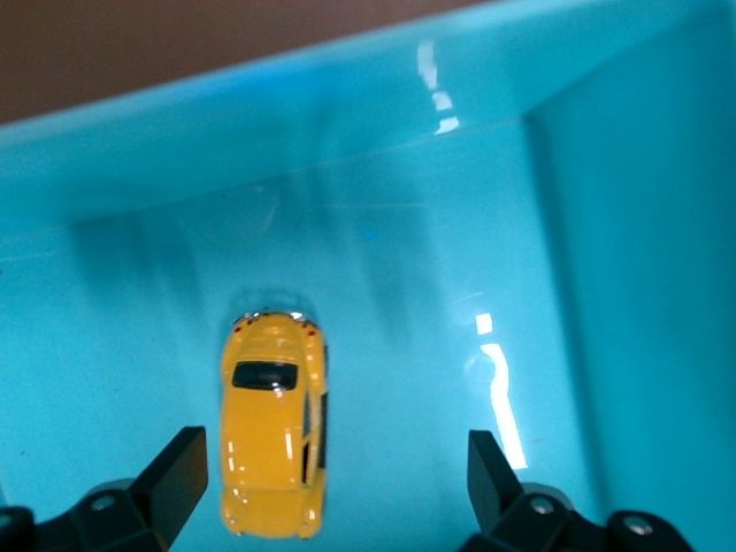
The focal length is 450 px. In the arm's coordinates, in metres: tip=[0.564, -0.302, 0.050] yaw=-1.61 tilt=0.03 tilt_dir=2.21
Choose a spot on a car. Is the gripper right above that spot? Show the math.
Car: pixel (275, 423)
Going straight down, the gripper lands at: (350, 386)
Error right in the picture: about -0.029 m
Error up in the picture: about -0.003 m
Picture right, in the arm's axes = (cos(yaw), sin(yaw)) = (cos(-1.61), sin(-1.61)) = (-0.039, -0.999)
Picture up, in the arm's axes = (-sin(yaw), cos(yaw)) = (0.999, -0.039)
Move = error right * picture right + error up * picture up = -0.029 * (-0.039, -0.999) + (-0.003) * (0.999, -0.039) = (-0.002, 0.029) m
Goal = tip + move = (0.564, -0.302) + (-0.002, 0.029) = (0.562, -0.273) m
Distance to move = sqrt((-0.002)^2 + 0.029^2) = 0.029 m
Lined up (within 0.02 m)? 0.029 >= 0.02, so no
